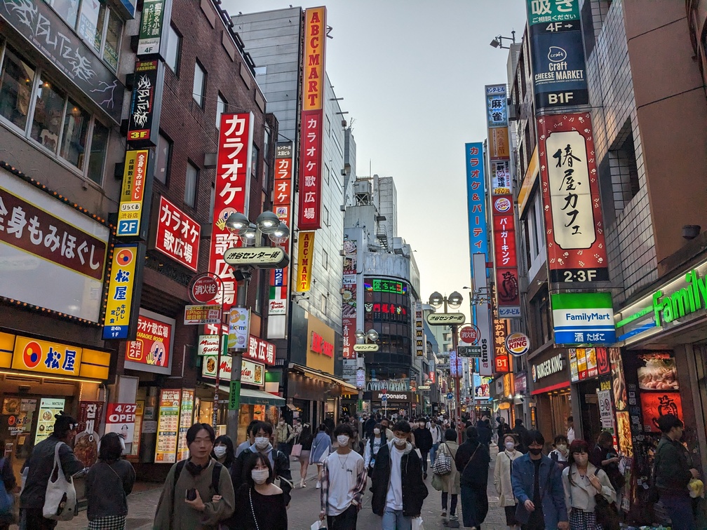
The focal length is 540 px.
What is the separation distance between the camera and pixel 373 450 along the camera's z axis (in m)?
15.3

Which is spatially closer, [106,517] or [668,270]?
[106,517]

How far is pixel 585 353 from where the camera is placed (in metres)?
16.6

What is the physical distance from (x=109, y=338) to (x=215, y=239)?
6.16 meters

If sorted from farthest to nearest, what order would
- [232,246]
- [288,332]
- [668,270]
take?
[288,332]
[232,246]
[668,270]

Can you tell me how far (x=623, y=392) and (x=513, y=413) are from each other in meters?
29.3

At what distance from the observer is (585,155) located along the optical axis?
551 inches

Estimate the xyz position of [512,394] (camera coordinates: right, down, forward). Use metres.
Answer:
(9.89, 8.06, 33.66)

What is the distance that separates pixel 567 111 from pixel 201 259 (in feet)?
40.5

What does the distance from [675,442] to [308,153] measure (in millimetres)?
21485

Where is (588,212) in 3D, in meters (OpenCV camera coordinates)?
(5.90, -1.33, 13.55)

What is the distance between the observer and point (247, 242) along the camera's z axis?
39.9ft

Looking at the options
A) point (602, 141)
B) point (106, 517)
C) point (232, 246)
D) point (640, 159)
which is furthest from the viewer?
point (232, 246)

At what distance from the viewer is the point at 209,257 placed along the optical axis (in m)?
18.7

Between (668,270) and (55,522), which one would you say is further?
(668,270)

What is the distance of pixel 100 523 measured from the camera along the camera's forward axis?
18.3 ft

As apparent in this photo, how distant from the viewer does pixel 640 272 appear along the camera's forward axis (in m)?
12.2

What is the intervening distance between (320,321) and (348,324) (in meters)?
11.5

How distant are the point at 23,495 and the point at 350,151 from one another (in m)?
57.2

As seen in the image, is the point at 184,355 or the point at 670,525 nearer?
the point at 670,525

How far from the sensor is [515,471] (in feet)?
23.2

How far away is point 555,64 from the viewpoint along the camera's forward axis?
15086 millimetres

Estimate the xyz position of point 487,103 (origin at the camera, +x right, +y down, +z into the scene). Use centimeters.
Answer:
(810, -981, 3278)
